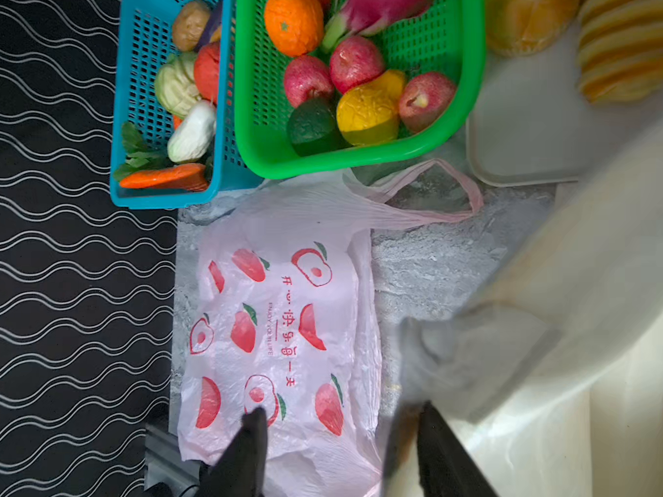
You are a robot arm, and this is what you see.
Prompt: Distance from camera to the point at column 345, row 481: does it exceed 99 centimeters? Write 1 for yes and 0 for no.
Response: 0

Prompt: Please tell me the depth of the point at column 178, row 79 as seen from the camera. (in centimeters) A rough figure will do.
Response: 46

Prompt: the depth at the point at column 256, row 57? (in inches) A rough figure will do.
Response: 15

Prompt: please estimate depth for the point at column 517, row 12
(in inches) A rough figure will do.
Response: 10

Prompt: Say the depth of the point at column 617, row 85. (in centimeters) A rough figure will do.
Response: 23

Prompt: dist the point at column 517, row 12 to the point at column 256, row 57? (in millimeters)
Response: 274

